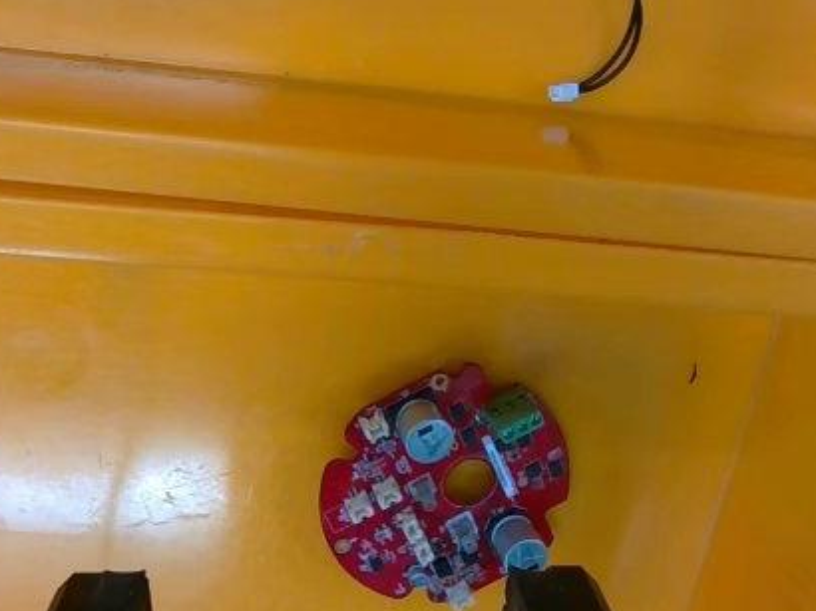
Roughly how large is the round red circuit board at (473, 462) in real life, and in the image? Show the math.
True size ≈ 9.1 cm
Edge pixels: (341, 562), (545, 408)
Apparent size = sqrt((545 - 341)^2 + (562 - 408)^2) = 256 px
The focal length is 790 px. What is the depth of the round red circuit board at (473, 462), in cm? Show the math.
Distance from the camera = focal length * true size / apparent size = 790 * 9.1 / 256 = 28.1 cm
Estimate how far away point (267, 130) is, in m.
0.192
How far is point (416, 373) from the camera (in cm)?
27.0
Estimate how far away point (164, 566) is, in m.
0.294
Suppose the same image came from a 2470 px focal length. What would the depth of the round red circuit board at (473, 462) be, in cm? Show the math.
Distance from the camera = focal length * true size / apparent size = 2470 * 9.1 / 256 = 87.8 cm
